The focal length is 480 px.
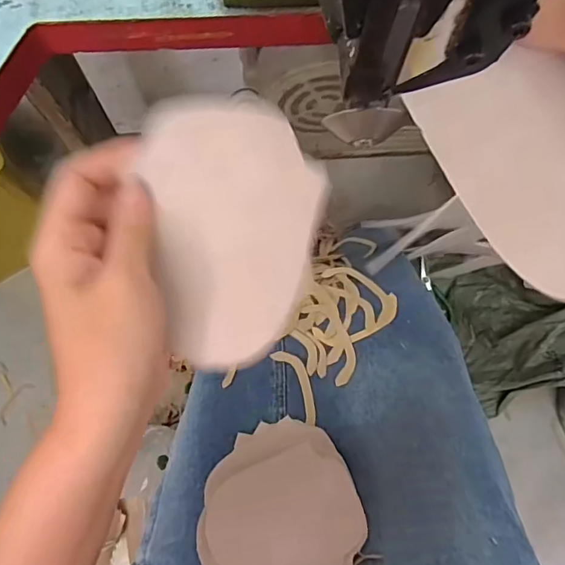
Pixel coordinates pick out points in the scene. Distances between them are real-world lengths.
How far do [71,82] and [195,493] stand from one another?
632mm

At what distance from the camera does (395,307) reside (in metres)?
0.481

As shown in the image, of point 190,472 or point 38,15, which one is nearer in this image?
point 38,15

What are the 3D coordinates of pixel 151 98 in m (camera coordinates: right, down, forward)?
(-0.265, -0.374, 0.952)

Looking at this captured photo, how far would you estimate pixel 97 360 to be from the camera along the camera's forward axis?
193 millimetres

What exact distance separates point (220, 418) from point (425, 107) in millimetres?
363

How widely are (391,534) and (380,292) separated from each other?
0.705 ft

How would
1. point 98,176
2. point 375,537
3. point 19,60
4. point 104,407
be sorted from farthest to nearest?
point 375,537, point 19,60, point 98,176, point 104,407

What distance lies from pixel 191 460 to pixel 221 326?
0.260 metres

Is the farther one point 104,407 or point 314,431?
point 314,431

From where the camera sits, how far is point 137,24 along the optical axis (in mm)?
381

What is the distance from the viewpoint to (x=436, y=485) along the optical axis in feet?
1.360

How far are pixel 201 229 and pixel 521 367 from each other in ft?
2.923

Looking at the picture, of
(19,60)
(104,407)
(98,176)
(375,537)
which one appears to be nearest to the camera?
(104,407)

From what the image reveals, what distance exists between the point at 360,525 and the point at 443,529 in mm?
67

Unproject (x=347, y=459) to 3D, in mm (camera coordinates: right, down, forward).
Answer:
(57, 159, 443)

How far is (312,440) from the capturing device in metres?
0.435

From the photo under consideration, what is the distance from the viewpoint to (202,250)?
232 millimetres

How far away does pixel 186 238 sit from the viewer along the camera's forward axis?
0.230 metres

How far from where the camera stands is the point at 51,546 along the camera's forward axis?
0.711ft

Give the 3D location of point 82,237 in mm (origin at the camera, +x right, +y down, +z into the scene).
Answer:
(-91, -20, 212)

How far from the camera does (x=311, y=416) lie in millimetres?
462

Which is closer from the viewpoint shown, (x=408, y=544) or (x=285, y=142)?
(x=285, y=142)
